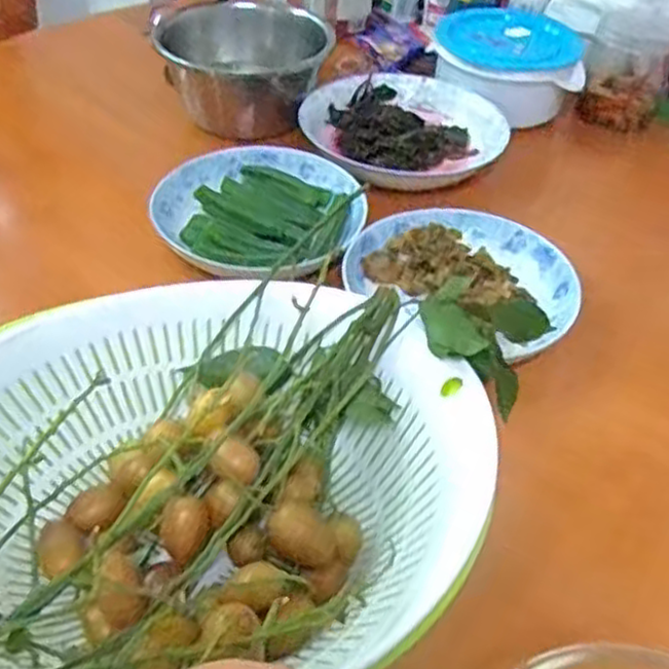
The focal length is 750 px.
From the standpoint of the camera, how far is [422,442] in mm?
381

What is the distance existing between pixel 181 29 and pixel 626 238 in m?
0.48

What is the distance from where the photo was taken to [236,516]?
36.3cm

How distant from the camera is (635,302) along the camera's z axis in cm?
59.5

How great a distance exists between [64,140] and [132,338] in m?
0.58

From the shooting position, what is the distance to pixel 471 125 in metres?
0.76

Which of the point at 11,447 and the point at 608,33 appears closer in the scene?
the point at 11,447

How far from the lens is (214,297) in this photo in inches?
17.40

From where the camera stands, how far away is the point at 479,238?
0.62m

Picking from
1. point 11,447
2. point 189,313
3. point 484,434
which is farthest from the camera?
point 189,313

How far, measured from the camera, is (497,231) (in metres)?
0.62

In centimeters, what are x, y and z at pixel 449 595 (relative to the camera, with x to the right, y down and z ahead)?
(4.6, 10.5, 29.9)

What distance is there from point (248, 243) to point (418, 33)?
47.4 cm

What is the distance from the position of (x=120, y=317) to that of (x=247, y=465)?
12.6 centimetres

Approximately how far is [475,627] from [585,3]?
30.75 inches

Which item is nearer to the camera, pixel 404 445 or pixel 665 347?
pixel 404 445

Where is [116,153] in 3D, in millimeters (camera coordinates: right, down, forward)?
(-281, -233, 964)

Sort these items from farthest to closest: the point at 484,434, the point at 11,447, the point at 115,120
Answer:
1. the point at 115,120
2. the point at 11,447
3. the point at 484,434

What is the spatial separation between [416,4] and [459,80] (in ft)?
0.95

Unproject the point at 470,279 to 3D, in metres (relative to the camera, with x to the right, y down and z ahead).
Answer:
(0.103, -0.042, 0.566)

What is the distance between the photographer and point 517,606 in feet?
1.30

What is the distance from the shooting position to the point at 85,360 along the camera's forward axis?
421 millimetres

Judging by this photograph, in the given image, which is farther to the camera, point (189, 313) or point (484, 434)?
point (189, 313)
